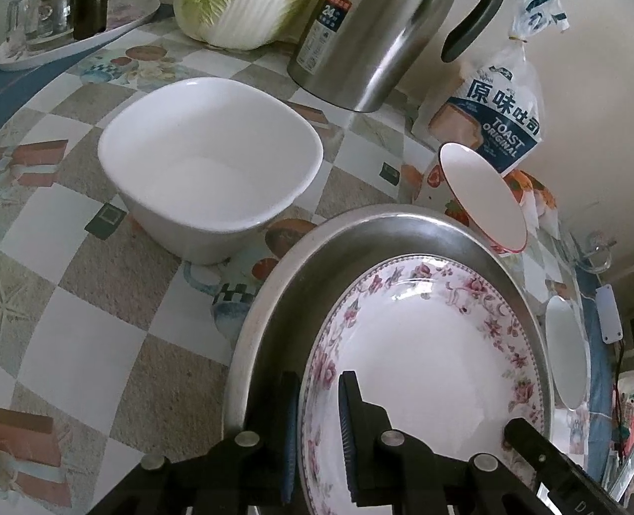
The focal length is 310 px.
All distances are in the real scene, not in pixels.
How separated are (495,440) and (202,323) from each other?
20.2 cm

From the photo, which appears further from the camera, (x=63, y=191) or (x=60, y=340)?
(x=63, y=191)

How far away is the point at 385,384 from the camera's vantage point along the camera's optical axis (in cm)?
14.4

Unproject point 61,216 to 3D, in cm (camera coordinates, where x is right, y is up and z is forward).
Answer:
(-16.6, 3.4, 14.7)

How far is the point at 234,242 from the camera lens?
0.146 m

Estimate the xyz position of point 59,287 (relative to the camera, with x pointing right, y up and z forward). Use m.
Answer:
(-0.149, -0.011, 0.130)

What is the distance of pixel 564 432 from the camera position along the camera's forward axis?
0.238m

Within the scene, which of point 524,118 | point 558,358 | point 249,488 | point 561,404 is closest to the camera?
point 249,488

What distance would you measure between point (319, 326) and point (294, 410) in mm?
37

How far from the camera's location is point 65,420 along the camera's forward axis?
3.96 inches

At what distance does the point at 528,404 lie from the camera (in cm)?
15.8

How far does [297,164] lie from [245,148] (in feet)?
0.170

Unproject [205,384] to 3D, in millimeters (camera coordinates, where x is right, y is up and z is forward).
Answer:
(-59, -65, 143)

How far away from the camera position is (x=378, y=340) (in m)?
0.150

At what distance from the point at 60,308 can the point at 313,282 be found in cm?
14.3

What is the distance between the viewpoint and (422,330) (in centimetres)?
16.6

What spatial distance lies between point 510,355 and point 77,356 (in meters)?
0.270

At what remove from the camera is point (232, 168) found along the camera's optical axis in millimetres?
213

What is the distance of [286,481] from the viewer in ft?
0.203

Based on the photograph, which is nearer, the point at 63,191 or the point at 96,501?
the point at 96,501

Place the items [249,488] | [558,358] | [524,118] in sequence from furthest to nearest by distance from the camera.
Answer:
1. [524,118]
2. [558,358]
3. [249,488]

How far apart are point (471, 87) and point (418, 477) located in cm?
34.9
